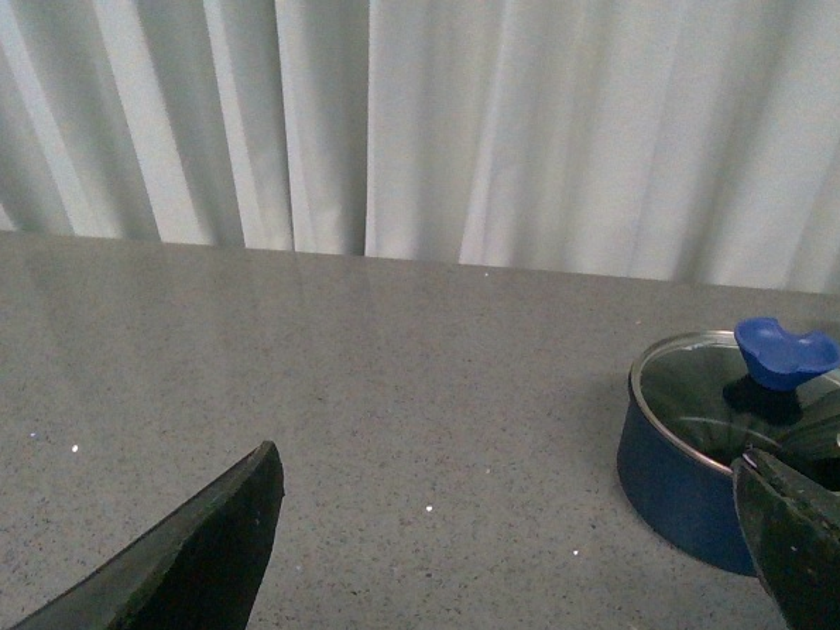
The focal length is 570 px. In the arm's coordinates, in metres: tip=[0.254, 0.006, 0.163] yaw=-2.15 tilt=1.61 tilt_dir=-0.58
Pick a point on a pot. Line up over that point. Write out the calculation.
Pot: pixel (692, 488)
Spot straight below the gripper: below the image
Error right in the image ≈ 0.142 m
Error up in the image ≈ 0.180 m
Image right, in the arm's axes = (cos(yaw), sin(yaw)) = (cos(-2.15), sin(-2.15)) = (-0.547, -0.837)
Image up, in the arm's axes = (-sin(yaw), cos(yaw)) = (0.837, -0.547)
Move = error right * image right + error up * image up = 0.142 * (-0.547, -0.837) + 0.180 * (0.837, -0.547) = (0.073, -0.217) m
Goal = tip + move = (0.254, 0.006) + (0.073, -0.217) = (0.327, -0.211) m
Distance to move = sqrt(0.073^2 + (-0.217)^2) = 0.229 m
Lined up before moving (within 0.02 m)? 0.229 >= 0.02, so no
